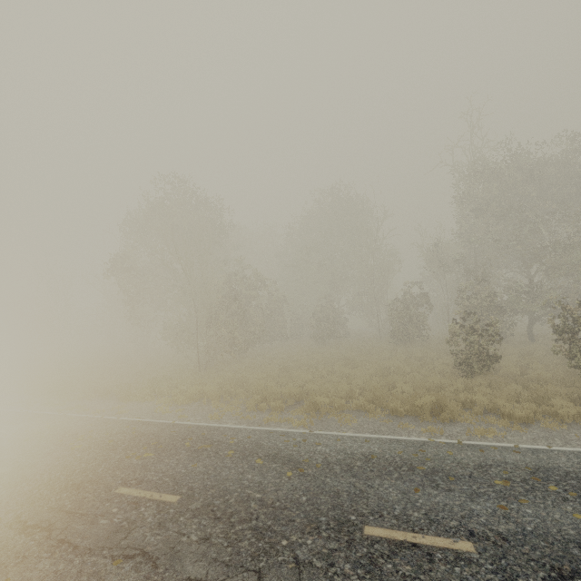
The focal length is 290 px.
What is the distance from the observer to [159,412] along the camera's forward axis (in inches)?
452

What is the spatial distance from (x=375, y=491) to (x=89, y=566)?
4698 mm

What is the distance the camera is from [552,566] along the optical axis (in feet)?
12.3

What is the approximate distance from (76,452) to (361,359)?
48.5 ft

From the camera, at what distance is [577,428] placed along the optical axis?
797 centimetres

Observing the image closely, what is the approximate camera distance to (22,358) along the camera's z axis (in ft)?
96.2

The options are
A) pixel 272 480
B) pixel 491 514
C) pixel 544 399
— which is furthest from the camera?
pixel 544 399

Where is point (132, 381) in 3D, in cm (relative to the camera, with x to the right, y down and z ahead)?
(-906, 522, 1661)

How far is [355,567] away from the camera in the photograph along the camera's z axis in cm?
392

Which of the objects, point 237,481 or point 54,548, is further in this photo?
point 237,481

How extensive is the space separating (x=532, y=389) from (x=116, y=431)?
568 inches

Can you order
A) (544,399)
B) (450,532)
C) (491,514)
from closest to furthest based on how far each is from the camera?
(450,532) → (491,514) → (544,399)

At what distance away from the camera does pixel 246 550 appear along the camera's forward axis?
431 cm

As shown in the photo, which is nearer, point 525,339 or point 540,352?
point 540,352

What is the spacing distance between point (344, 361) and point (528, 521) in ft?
42.3

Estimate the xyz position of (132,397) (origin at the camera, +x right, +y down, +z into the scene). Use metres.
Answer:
(-7.36, 4.96, 13.50)

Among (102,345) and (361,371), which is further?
(102,345)

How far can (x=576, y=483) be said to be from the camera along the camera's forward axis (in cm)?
538

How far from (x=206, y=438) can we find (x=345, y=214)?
26.0 meters

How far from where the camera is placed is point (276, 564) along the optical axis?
405 centimetres

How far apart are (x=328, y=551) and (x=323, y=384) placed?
9629 mm

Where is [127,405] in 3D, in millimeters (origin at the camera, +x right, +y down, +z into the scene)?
(-7121, 5019, 12695)

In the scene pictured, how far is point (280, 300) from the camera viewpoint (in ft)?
87.8
